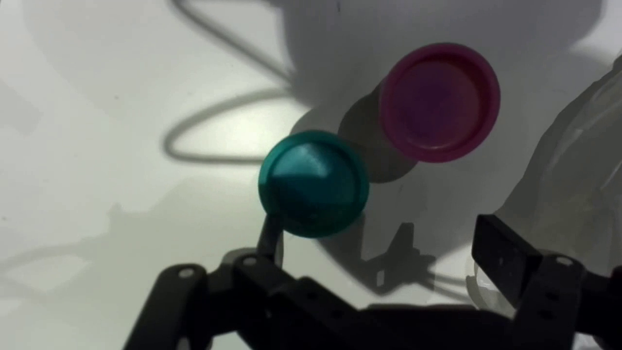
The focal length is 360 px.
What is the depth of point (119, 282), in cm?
24.0
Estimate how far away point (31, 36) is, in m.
0.196
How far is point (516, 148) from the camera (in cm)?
21.4
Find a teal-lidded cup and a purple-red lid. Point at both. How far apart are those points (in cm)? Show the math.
Teal-lidded cup: at (314, 183), depth ≈ 16.9 cm
Purple-red lid: at (439, 93), depth ≈ 16.1 cm
Difference across the image ≈ 7.0 cm
Depth difference = 16.9 - 16.1 = 0.8 cm
Distance = √(difference across the image² + depth difference²) = √(7.0² + 0.8²) = 7.0 cm
